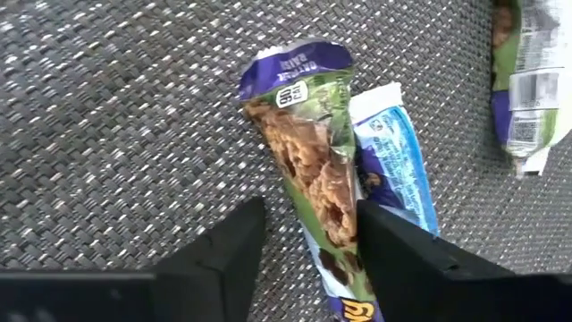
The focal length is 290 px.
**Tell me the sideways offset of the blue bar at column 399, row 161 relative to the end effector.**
Maybe 3.0 cm to the right.

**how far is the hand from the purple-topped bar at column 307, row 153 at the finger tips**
I estimate 3.1 cm.

